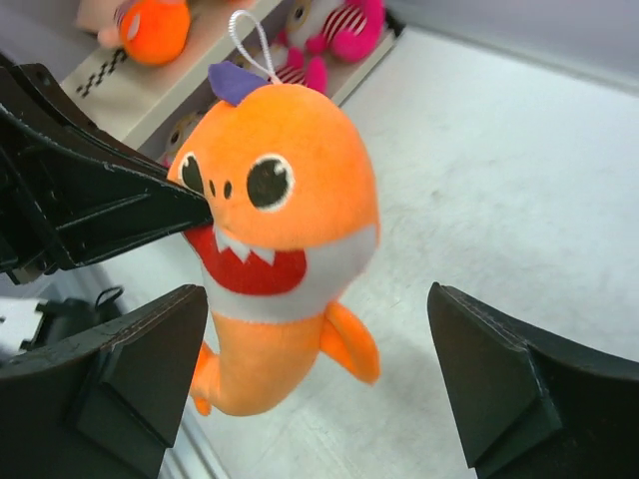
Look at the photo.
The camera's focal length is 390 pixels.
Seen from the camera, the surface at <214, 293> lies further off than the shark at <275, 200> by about 35 mm.
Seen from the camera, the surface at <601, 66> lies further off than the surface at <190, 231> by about 323 mm.
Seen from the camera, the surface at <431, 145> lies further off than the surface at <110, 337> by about 487 mm.
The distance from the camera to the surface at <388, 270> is 511 mm.
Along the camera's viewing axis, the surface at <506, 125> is 548 mm out.
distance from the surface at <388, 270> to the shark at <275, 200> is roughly 367 mm
